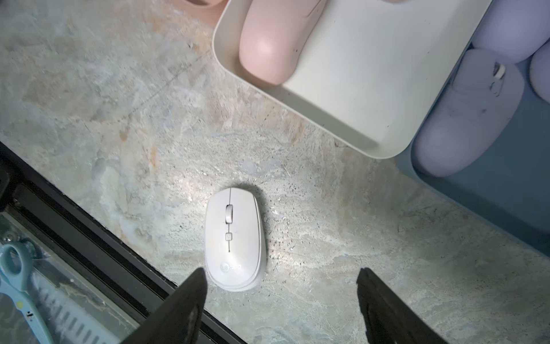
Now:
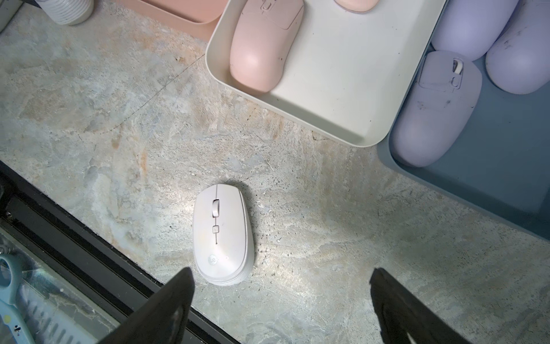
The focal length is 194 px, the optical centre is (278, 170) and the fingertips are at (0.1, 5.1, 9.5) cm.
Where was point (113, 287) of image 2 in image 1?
[123, 281]
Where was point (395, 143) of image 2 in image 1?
[417, 151]
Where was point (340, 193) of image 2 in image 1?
[360, 205]
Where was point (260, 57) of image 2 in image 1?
[274, 46]
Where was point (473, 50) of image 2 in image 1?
[518, 50]
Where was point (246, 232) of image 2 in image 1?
[259, 240]
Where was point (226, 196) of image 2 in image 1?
[240, 201]
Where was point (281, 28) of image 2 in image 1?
[300, 16]
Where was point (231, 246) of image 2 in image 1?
[244, 254]
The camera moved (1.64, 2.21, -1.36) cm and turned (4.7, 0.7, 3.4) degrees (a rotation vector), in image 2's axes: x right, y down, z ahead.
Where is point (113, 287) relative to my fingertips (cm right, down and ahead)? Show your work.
Match in image 1: (123, 281)
Lens distortion: small
Without the rotation = (123, 281) rotated by (-4.7, -0.7, -3.4) degrees = (118, 314)
Parallax in y = 314 − 287 = 27 px
Pixels from centre = 314 − 170 = 144 px
Depth = (focal length × move down − pixels from centre × move ahead) ÷ parallax = (194 × 2.21 − 144 × (-1.36)) ÷ 27 = (428.74 − (-195.84)) ÷ 27 = 624.58 ÷ 27 = 23.1 cm
Right of the camera ≈ -19.8 cm
Down from the camera ≈ 13.1 cm
Offset = (right, down, depth) − fingertips = (-19.8, 13.1, 23.1) − (0.1, 5.1, 9.5) = (-19.9, 8.0, 13.6) cm
Between the fingers? no
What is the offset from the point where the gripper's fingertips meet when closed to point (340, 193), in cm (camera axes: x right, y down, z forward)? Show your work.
Match in image 1: (360, 205)
Lens distortion: small
Without the rotation = (360, 205) rotated by (-4.7, -0.7, -3.4) degrees = (361, 217)
Parallax in y = 217 − 193 = 24 px
Pixels from centre = 217 − 170 = 47 px
Depth = (focal length × move down − pixels from centre × move ahead) ÷ parallax = (194 × 2.21 − 47 × (-1.36)) ÷ 24 = (428.74 − (-63.92)) ÷ 24 = 492.66 ÷ 24 = 20.5 cm
Right of the camera ≈ 6.6 cm
Down from the camera ≈ 2.2 cm
Offset = (right, down, depth) − fingertips = (6.6, 2.2, 20.5) − (0.1, 5.1, 9.5) = (6.5, -2.9, 11.0) cm
Between the fingers? no
